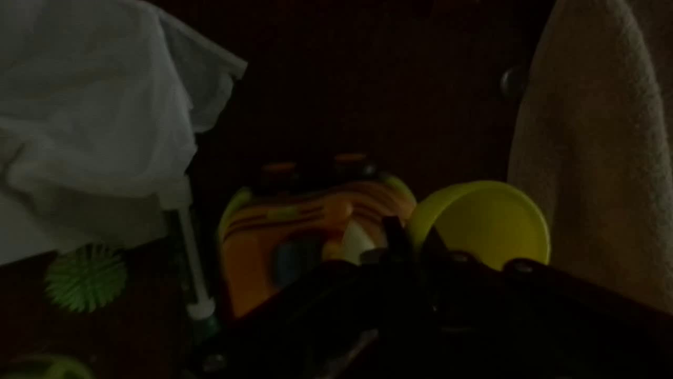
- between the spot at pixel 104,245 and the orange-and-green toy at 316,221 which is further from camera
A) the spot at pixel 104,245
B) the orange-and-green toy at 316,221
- A
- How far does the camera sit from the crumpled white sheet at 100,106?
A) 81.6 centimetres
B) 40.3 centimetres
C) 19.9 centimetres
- C
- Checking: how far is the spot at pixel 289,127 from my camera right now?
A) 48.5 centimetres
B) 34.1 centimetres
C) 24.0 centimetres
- C
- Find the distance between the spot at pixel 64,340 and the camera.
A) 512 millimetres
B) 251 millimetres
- B
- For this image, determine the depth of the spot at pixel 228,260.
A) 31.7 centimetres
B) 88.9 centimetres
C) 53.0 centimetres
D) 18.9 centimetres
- D
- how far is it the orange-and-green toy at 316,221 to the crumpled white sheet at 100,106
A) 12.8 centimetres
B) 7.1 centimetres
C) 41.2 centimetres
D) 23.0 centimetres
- A
